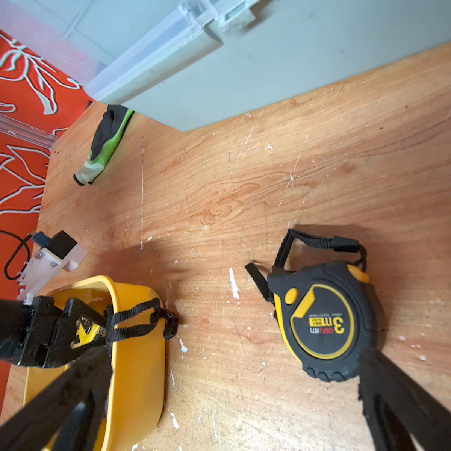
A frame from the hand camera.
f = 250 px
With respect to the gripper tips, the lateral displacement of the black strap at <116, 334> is 0.109 m to the left.
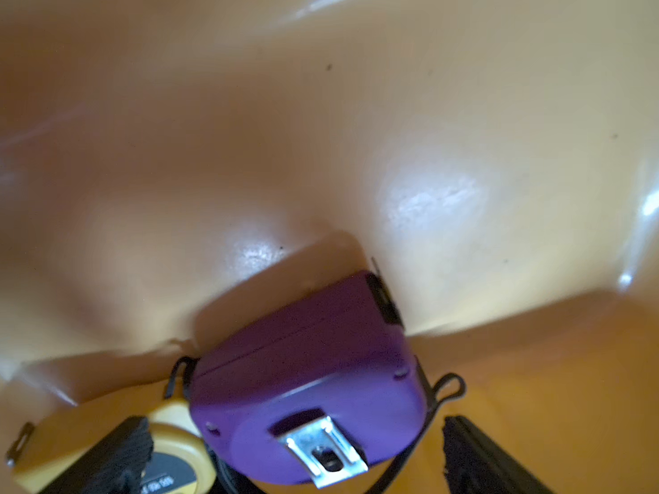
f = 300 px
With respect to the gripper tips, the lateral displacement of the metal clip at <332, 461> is 0.014 m to the right.
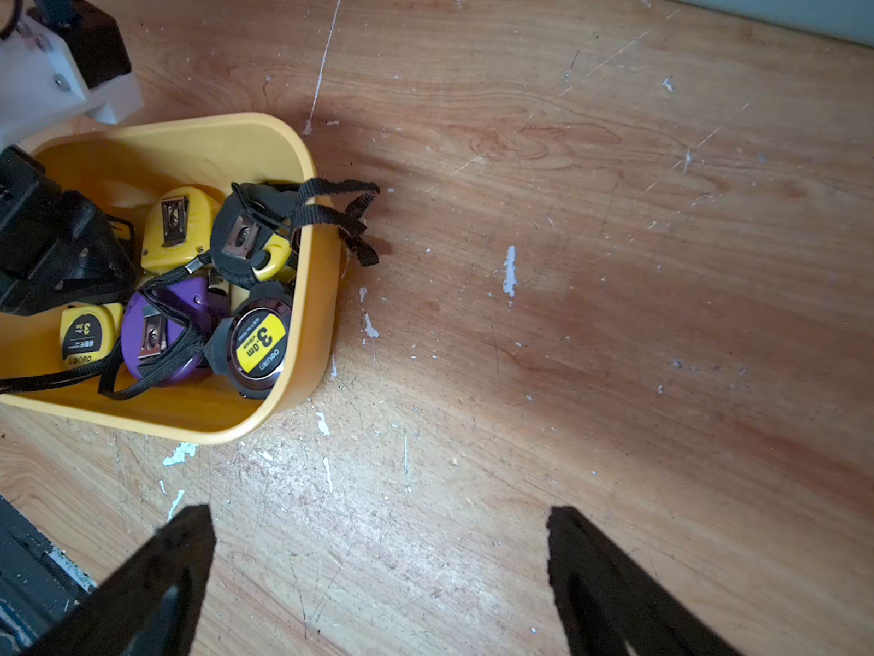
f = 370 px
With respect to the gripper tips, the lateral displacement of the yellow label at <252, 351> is 0.076 m to the left.
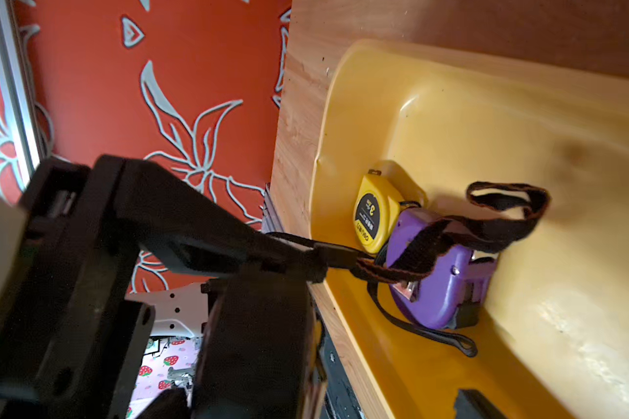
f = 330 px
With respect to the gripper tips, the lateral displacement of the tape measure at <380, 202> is 0.040 m to the right.
